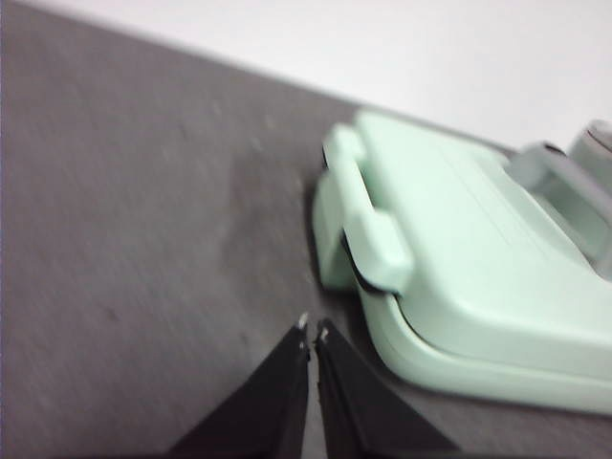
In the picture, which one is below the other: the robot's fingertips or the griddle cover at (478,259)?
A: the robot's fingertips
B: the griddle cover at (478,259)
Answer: A
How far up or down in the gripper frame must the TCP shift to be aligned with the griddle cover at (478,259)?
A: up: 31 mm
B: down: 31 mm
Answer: B
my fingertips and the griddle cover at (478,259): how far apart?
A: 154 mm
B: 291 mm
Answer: A
